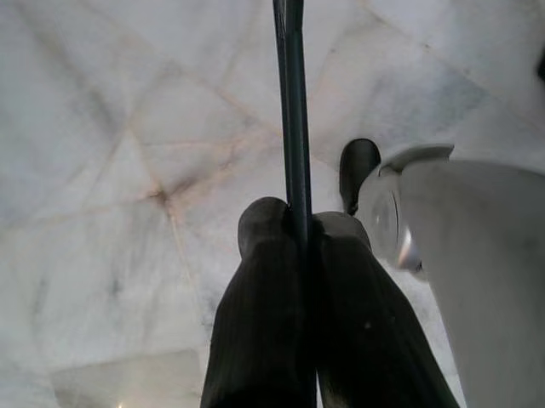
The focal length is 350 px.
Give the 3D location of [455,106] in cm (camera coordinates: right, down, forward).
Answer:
(30.6, -16.5, 58.3)

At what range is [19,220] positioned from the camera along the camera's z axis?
702 millimetres

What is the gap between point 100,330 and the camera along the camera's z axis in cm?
71.1

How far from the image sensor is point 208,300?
67.6 centimetres

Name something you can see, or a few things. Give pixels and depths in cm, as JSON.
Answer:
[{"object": "thin dark rod", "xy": [291, 110], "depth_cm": 8.4}]

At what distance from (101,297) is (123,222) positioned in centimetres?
16.7

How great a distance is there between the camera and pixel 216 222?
64.9 cm

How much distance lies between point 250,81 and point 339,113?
16.6 cm

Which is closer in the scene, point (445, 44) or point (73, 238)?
point (445, 44)

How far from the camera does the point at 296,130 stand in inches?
3.31

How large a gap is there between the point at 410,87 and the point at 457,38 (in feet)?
0.35

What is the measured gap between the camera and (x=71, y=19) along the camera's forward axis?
2.081 feet

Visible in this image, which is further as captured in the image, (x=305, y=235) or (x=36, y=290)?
(x=36, y=290)

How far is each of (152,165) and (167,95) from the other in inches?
5.20

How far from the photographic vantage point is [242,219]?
0.327ft

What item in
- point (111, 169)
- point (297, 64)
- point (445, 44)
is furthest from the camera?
point (111, 169)

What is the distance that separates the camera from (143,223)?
26.25 inches

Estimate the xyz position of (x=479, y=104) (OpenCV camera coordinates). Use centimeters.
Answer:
(34.5, -16.7, 58.0)
